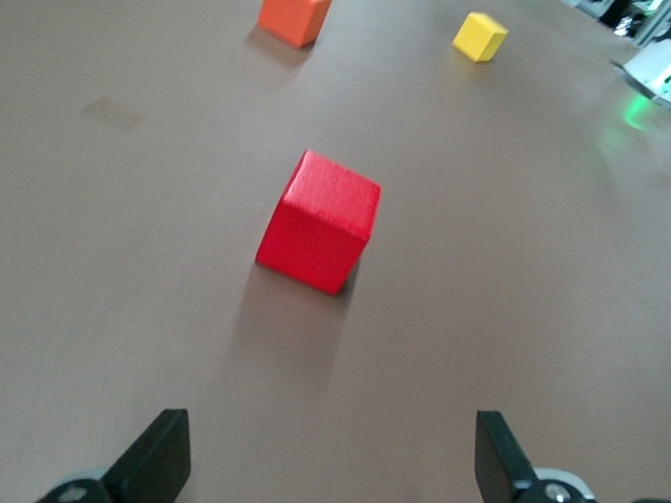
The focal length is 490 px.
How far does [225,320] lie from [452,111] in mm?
391

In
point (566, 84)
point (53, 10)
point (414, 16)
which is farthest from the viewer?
point (566, 84)

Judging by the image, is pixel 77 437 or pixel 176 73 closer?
pixel 77 437

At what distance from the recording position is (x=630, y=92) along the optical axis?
3.367ft

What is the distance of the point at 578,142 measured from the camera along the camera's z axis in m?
0.634

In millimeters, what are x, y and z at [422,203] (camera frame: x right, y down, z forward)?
(67, -37, 372)

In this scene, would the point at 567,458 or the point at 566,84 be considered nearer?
the point at 567,458

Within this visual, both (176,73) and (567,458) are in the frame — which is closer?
(567,458)

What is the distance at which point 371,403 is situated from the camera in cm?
23.4

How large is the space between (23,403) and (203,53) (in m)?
0.307

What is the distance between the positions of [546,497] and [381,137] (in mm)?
354

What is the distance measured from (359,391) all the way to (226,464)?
0.233 feet

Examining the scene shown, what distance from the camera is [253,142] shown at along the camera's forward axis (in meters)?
0.342

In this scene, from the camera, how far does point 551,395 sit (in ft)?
0.931

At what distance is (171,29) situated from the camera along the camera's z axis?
1.322 feet

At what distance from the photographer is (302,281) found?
269 millimetres

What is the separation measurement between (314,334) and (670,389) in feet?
0.887

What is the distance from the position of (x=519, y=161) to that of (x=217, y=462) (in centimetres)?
43.8

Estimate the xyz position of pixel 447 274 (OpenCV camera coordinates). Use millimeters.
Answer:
(76, 15, 325)

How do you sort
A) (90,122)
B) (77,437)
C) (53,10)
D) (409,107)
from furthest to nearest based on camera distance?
(409,107), (53,10), (90,122), (77,437)

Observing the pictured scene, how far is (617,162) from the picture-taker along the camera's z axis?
0.643 meters

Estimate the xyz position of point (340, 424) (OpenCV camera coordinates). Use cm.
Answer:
(0.2, 7.8, 22.0)

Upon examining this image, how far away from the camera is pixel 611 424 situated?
0.941ft
